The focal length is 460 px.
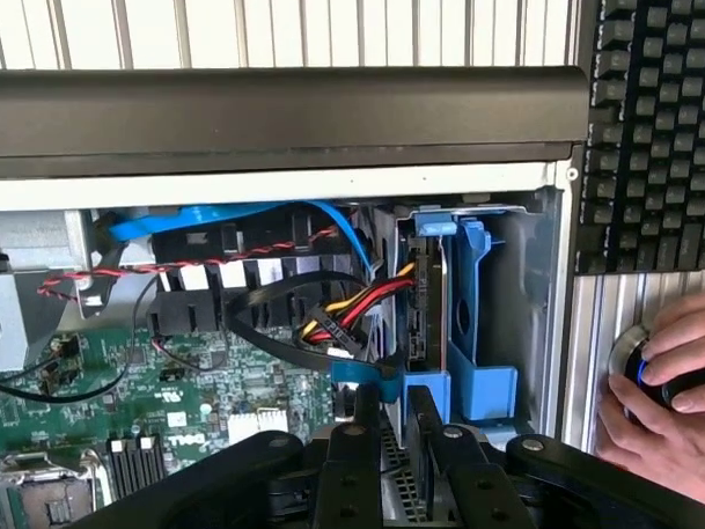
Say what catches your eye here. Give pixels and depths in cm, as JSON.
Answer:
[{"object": "keyboard", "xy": [661, 117], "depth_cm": 32.3}, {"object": "blue ribbon", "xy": [220, 217], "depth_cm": 18.0}, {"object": "disk", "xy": [426, 302], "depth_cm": 20.7}]

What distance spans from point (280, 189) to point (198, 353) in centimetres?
21.2

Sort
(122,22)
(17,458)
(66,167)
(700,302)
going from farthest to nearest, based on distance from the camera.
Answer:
(700,302) > (17,458) > (122,22) > (66,167)

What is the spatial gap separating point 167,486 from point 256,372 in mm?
272

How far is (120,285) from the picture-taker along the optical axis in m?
0.33

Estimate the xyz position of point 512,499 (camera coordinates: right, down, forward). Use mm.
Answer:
(28, 40, 77)

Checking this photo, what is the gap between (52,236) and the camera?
0.23 metres

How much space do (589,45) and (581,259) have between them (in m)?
0.16

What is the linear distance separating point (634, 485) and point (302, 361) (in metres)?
0.11

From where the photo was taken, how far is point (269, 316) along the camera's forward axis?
0.865 ft

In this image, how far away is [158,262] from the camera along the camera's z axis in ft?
0.79

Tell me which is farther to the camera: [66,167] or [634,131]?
[634,131]

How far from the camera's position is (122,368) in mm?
336

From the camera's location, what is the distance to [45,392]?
1.044 feet

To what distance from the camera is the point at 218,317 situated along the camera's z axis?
10.33 inches

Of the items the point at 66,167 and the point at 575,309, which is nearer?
the point at 66,167

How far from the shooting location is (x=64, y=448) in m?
0.34

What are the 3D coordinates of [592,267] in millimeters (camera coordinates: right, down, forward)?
(184, 3, 344)
